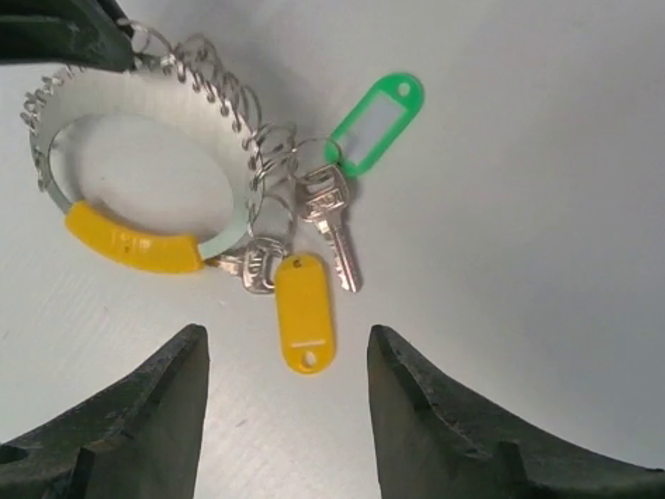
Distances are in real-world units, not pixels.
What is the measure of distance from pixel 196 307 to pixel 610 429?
166 millimetres

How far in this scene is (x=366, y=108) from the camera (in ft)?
0.82

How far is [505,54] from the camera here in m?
0.24

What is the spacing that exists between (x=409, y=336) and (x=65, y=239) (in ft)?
0.58

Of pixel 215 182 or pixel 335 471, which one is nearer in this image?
pixel 335 471

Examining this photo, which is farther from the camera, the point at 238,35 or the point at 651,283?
the point at 238,35

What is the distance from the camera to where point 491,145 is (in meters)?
0.23

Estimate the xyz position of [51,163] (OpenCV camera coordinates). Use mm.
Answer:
(-142, -43, 298)

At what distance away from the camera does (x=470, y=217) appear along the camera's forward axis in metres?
0.23

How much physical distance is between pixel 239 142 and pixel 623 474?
0.645 feet

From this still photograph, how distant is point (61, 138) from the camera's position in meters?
0.30

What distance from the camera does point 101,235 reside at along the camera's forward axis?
27.2 centimetres

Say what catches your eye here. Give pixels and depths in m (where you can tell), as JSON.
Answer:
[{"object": "table", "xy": [606, 215], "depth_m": 0.217}, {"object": "green key", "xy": [377, 125], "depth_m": 0.249}, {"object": "keyring", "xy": [144, 90]}, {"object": "yellow sleeve", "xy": [130, 250], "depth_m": 0.266}, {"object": "yellow key", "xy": [304, 315], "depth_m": 0.241}]

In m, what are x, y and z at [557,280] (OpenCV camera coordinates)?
(0.079, 0.011, 0.218)

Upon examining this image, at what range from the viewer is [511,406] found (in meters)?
0.22

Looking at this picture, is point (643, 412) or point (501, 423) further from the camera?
point (643, 412)

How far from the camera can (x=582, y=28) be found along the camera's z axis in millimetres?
230

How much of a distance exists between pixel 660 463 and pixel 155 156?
23.5 cm
